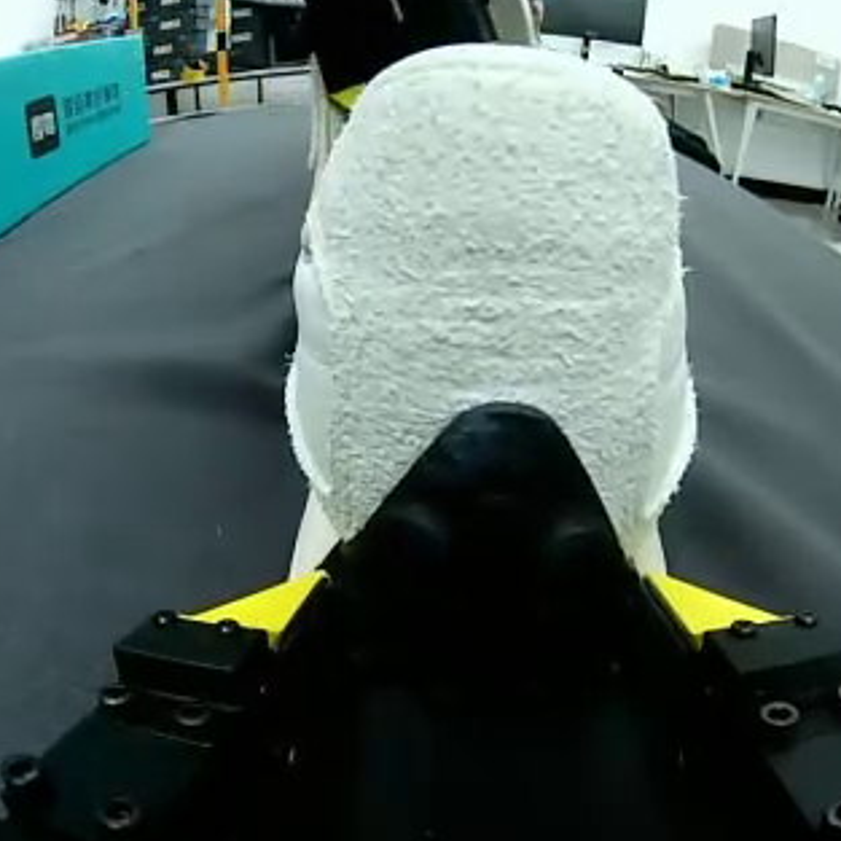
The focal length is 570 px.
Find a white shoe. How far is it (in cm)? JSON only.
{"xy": [490, 232], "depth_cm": 7.3}
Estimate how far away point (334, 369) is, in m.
0.080
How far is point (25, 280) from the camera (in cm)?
26.7
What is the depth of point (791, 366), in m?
0.226
